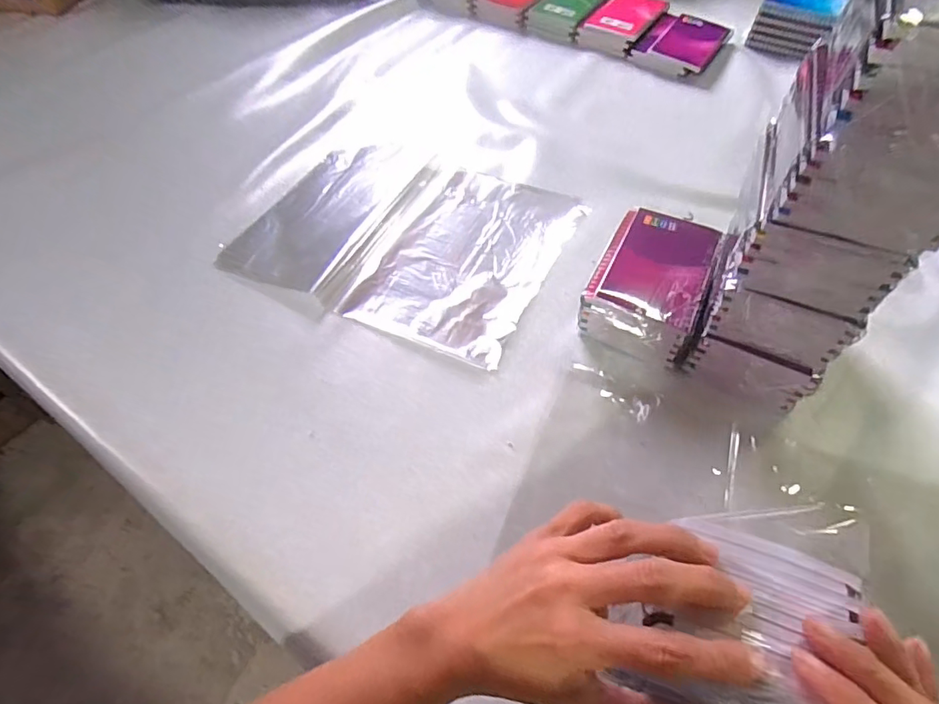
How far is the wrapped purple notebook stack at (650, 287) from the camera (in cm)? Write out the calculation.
Endpoints: (673, 216), (631, 356)
Physical span ≈ 13.7 cm
Apparent span = √((673 - 631)² + (356 - 216)²) = 146 px
Focal length ≈ 510 px
Depth = focal length · physical span / apparent span = 510 · 13.7 / 146 = 47.9 cm
